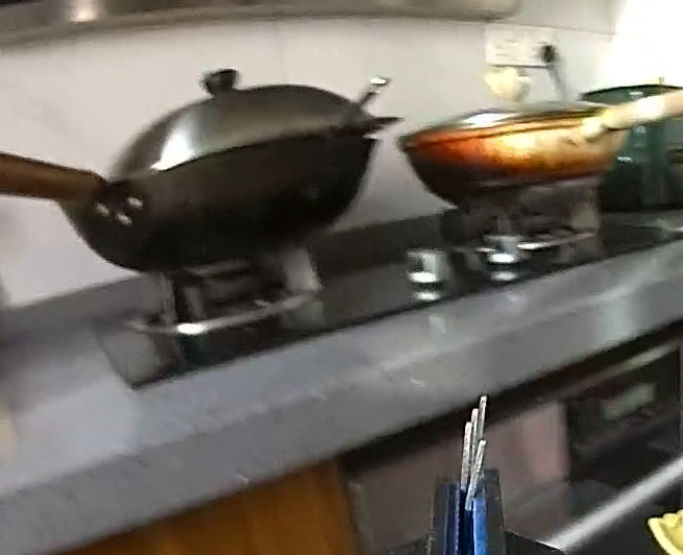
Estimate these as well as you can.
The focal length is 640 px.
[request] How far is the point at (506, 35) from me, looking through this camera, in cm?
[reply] 117.7 centimetres.
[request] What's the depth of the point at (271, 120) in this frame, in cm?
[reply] 57.0 centimetres.
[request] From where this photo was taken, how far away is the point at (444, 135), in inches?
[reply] 30.4 inches.
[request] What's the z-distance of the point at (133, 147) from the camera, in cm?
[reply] 60.0 centimetres.
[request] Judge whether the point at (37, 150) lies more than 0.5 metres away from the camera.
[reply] Yes.
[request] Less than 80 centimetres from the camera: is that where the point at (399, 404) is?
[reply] Yes.
